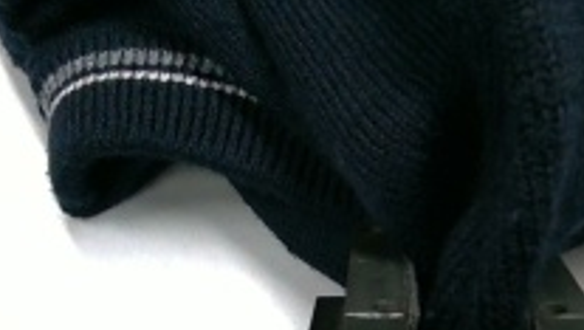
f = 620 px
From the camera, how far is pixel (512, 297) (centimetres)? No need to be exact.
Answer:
roughly 7 centimetres
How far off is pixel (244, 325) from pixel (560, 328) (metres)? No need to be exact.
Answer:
roughly 0.09 metres
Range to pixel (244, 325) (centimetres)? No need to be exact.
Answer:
roughly 14 centimetres
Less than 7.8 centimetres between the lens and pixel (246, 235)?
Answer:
no
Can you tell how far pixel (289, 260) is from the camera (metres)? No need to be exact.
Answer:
roughly 0.15 metres
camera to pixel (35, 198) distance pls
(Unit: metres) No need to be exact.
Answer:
roughly 0.17 metres
